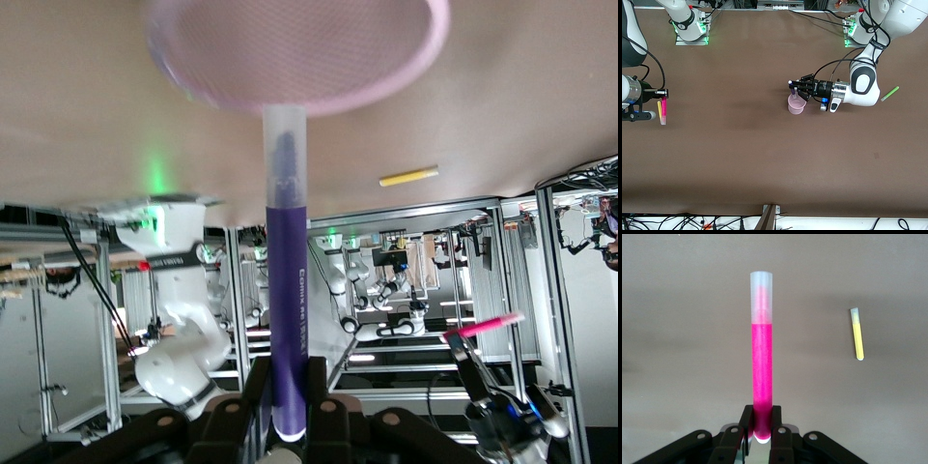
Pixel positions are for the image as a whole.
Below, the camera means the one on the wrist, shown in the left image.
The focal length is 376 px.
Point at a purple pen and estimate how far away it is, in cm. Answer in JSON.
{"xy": [288, 290], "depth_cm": 13.9}
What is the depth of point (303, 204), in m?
0.138
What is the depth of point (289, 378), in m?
0.145
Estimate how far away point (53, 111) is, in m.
0.328
